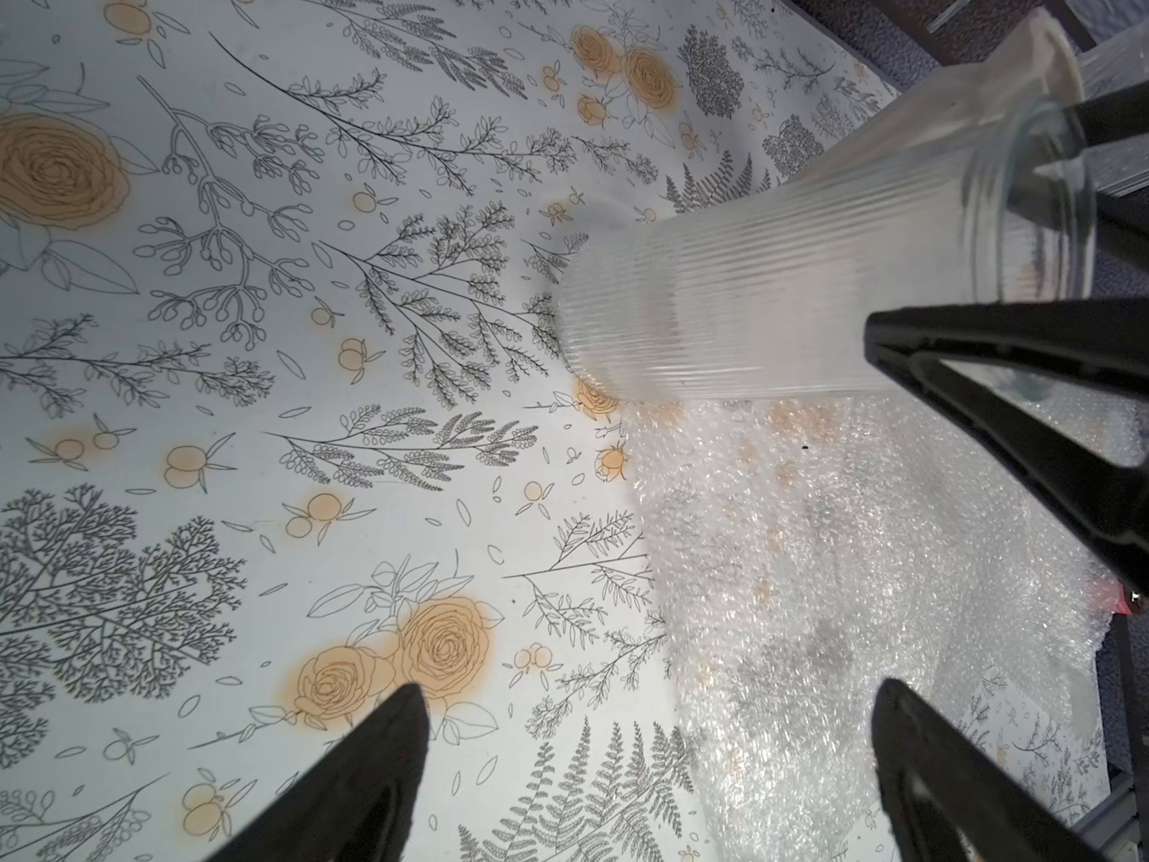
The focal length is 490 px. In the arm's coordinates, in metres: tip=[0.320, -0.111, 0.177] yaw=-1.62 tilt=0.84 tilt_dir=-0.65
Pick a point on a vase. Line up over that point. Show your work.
Vase: at (730, 299)
Spot straight below the gripper: (463, 603)
Error right in the image ≈ 0.067 m
Error up in the image ≈ 0.112 m
Image right, in the arm's axes = (cos(yaw), sin(yaw)) = (cos(-1.62), sin(-1.62)) = (-0.049, -0.999)
Image up, in the arm's axes = (-sin(yaw), cos(yaw)) = (0.999, -0.049)
Move = error right × image right + error up × image up = 0.067 × (-0.049, -0.999) + 0.112 × (0.999, -0.049) = (0.109, -0.072) m
Target = tip + move = (0.320, -0.111) + (0.109, -0.072) = (0.429, -0.183) m
Distance to move = √(0.109² + (-0.072)²) = 0.131 m
Lined up already (within 0.02 m)? 0.131 ≥ 0.02, so no
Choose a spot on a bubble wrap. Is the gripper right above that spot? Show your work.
Bubble wrap: at (844, 598)
Spot straight below the gripper: (463, 603)
Error right in the image ≈ 0.275 m
Error up in the image ≈ -0.015 m
Image right, in the arm's axes = (cos(yaw), sin(yaw)) = (cos(-1.62), sin(-1.62)) = (-0.049, -0.999)
Image up, in the arm's axes = (-sin(yaw), cos(yaw)) = (0.999, -0.049)
Move = error right × image right + error up × image up = 0.275 × (-0.049, -0.999) + (-0.015) × (0.999, -0.049) = (-0.028, -0.274) m
Target = tip + move = (0.320, -0.111) + (-0.028, -0.274) = (0.292, -0.385) m
Distance to move = √((-0.028)² + (-0.274)²) = 0.275 m
Lined up (within 0.02 m)? 0.275 ≥ 0.02, so no
